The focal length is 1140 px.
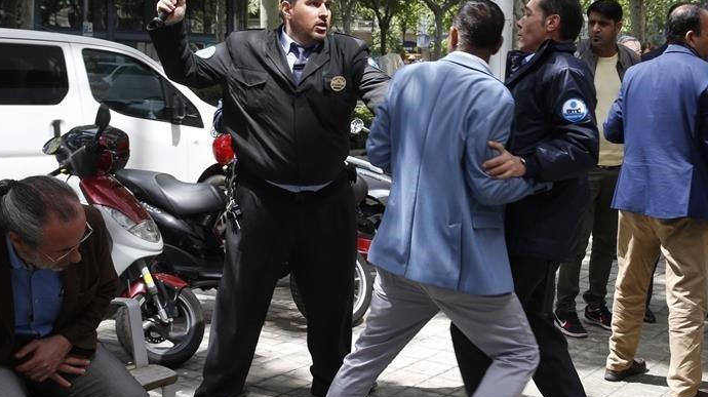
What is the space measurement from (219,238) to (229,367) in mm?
1894

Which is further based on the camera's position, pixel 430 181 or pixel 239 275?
pixel 239 275

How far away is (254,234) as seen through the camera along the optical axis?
4.95m

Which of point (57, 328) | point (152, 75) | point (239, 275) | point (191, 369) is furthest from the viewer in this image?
point (152, 75)

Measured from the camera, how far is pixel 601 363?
6.24 m

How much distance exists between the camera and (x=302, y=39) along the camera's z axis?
5.00 meters

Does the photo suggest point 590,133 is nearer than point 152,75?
Yes

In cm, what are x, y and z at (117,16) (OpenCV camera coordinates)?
(-976, -751, 4828)

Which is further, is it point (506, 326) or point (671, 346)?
point (671, 346)

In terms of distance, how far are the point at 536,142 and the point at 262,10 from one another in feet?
66.8

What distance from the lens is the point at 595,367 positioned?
6.16 m

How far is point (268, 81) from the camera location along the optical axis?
4.87m

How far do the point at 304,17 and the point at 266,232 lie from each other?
3.05 ft

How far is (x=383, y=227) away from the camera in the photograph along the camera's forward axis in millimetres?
4094

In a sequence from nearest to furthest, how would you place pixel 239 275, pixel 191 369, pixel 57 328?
pixel 57 328, pixel 239 275, pixel 191 369

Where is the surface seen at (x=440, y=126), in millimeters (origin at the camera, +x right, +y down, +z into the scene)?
(297, -246, 3905)

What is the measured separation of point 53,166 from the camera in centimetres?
837

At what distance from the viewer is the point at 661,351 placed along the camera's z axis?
6500 millimetres

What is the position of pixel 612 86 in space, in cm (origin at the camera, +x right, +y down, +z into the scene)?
(164, -71, 718)

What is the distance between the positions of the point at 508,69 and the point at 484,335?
4.18ft

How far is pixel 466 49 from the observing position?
13.3ft

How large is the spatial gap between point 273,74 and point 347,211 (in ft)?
2.31

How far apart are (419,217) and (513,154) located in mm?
733
